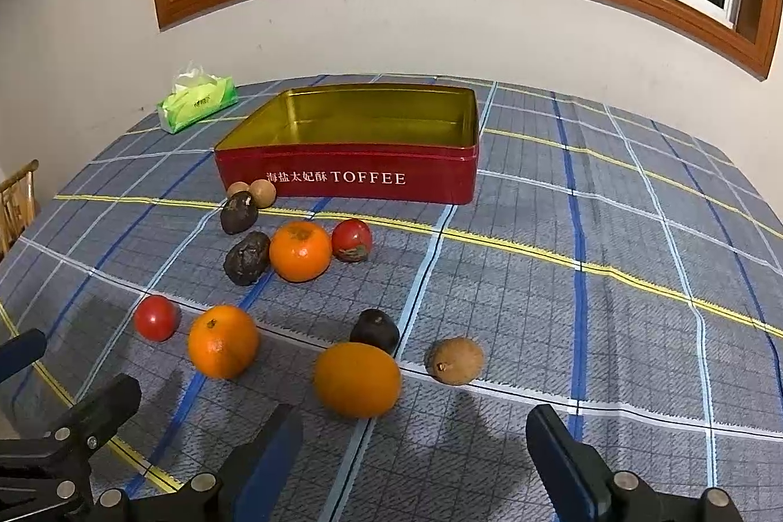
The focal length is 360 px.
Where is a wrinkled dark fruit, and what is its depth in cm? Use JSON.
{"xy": [248, 260], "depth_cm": 20.6}
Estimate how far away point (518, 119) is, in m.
0.410
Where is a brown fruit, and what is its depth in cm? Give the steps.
Position in the image: (456, 359)
Edge pixels: (426, 367), (484, 356)
Size in the image = √((484 - 426)² + (367 - 356)²) = 59 px
Physical size ≈ 2.9 cm
Distance = focal length · physical size / size in the image = 360 · 2.9 / 59 = 17.7 cm
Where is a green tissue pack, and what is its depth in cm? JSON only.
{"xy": [200, 93], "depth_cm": 42.6}
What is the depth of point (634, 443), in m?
0.157
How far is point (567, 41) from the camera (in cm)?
50.8
